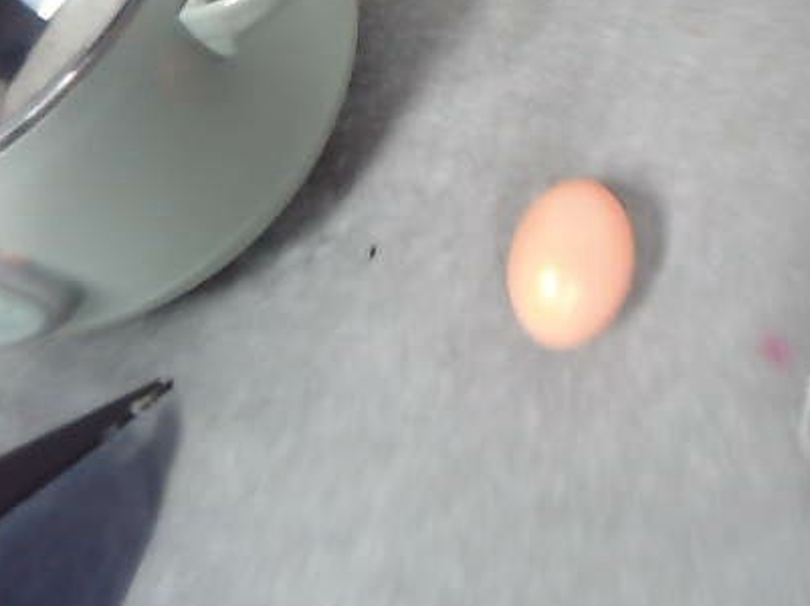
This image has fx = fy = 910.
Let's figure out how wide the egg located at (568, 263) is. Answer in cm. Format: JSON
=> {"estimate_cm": 4}
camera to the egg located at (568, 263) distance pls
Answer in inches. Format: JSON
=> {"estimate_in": 12}
